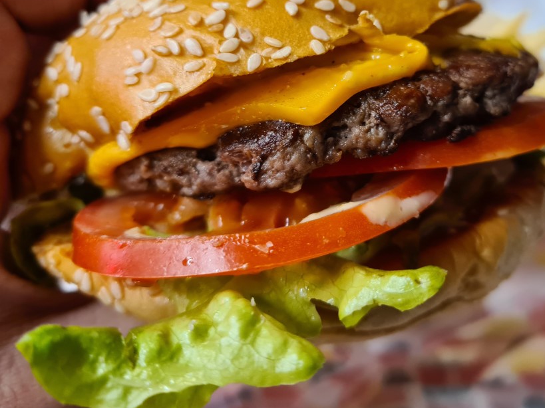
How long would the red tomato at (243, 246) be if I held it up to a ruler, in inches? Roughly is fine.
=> It comes to about 3 in.
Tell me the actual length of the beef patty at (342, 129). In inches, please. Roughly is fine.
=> That's around 3 in.
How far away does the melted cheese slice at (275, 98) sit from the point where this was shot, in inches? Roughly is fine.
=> Roughly 6 in.
